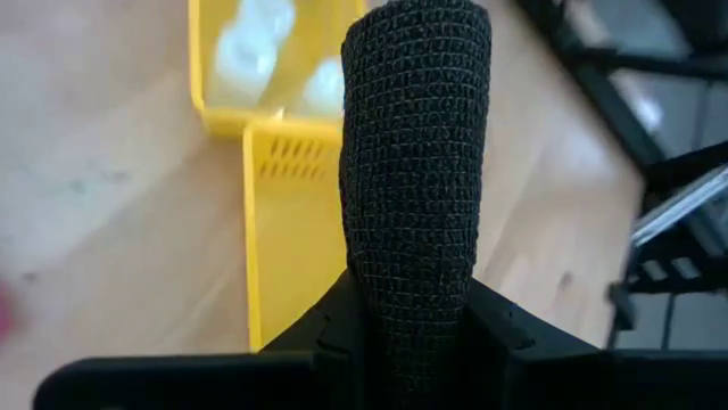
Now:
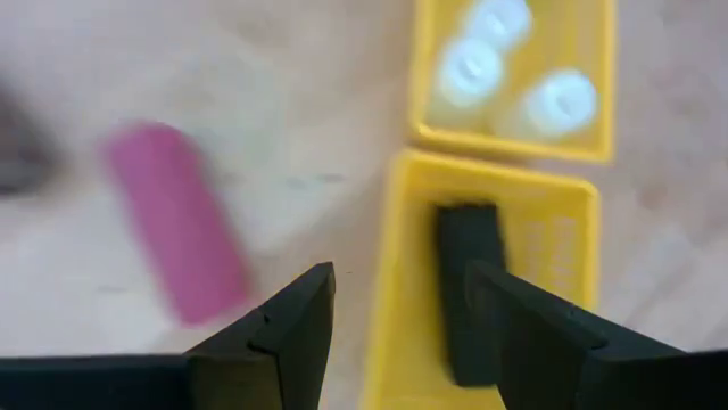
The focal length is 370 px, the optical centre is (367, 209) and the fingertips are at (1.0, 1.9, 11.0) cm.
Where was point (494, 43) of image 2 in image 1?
[264, 31]
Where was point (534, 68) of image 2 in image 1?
[310, 60]
